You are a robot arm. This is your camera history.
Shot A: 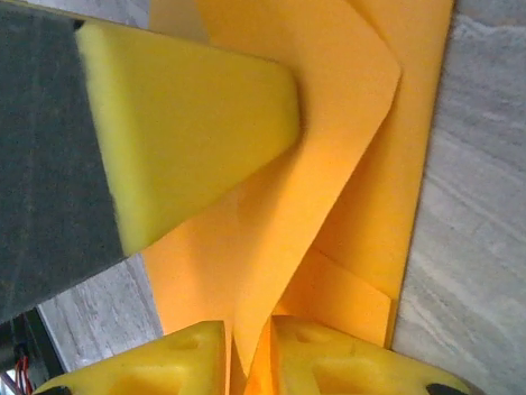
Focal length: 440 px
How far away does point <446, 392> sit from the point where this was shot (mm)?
64 millimetres.

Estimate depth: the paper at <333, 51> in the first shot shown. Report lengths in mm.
76 millimetres.

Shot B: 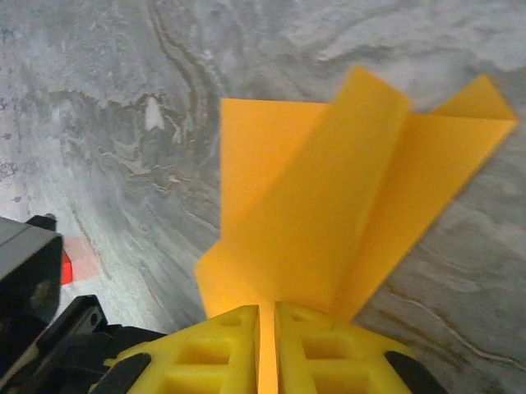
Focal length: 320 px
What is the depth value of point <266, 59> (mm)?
107 millimetres.

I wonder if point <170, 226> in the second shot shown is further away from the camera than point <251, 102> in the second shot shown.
Yes.

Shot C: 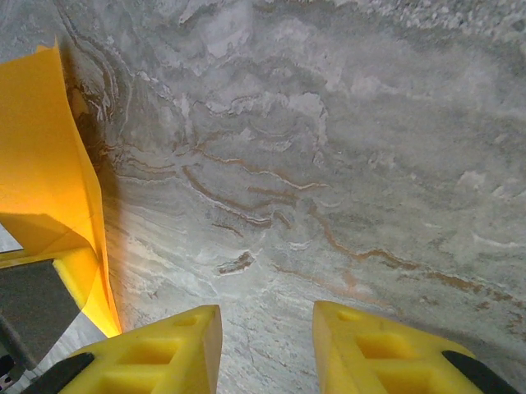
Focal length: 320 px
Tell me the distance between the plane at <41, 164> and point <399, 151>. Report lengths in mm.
202 millimetres.

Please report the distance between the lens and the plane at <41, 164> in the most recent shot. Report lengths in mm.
192 millimetres.

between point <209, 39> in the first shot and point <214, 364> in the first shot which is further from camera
Point <209, 39> in the first shot.

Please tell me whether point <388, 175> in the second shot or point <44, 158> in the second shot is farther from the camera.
Point <44, 158> in the second shot.

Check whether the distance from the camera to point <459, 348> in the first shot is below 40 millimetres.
No.

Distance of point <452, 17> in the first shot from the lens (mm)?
63 millimetres.

